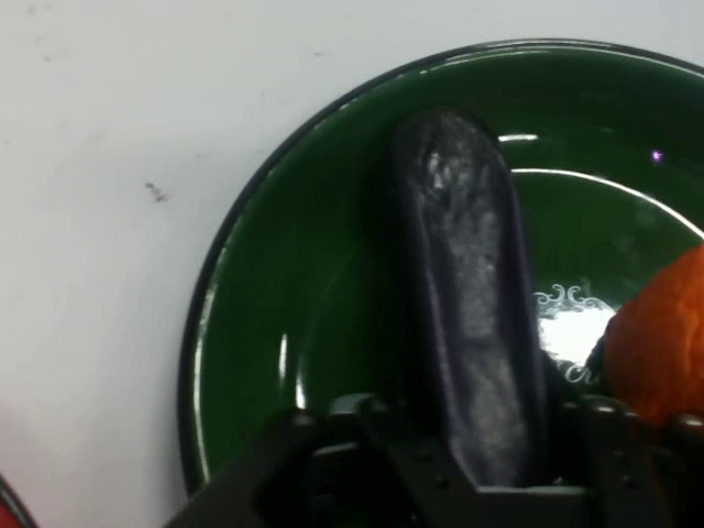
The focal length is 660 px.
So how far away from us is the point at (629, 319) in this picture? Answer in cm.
Roughly 19.5 cm.
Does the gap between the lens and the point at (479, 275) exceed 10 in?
No.
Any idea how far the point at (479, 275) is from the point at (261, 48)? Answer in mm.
Roughly 146 mm.
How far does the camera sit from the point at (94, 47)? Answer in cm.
Roughly 27.1 cm.
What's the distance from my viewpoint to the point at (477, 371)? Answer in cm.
Roughly 16.4 cm.
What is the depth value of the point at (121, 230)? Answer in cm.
Roughly 24.0 cm.
